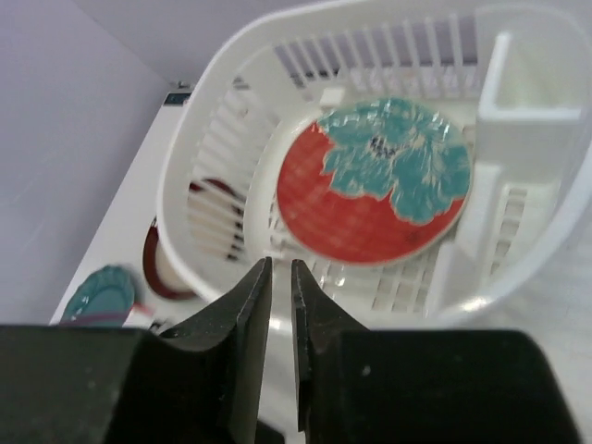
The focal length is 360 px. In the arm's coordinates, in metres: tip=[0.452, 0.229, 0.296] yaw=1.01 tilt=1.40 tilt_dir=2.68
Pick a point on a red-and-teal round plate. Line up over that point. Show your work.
Red-and-teal round plate: at (375, 179)
Where the gripper would land: (423, 355)
Offset right in the image ≈ -0.016 m
Offset up in the image ≈ 0.185 m
Image right, in the arm's axes = (cos(yaw), sin(yaw)) = (cos(1.01), sin(1.01)) = (0.532, 0.847)
Image up, in the arm's axes = (-sin(yaw), cos(yaw)) = (-0.847, 0.532)
Move = offset right × image right + offset up × image up = -0.016 × (0.532, 0.847) + 0.185 × (-0.847, 0.532) = (-0.165, 0.085) m
Goal = tip + move = (0.452, 0.229) + (-0.165, 0.085) = (0.287, 0.314) m
Distance to move = √((-0.165)² + 0.085²) = 0.186 m
Lined up to begin with (within 0.02 m)? 0.186 ≥ 0.02, so no
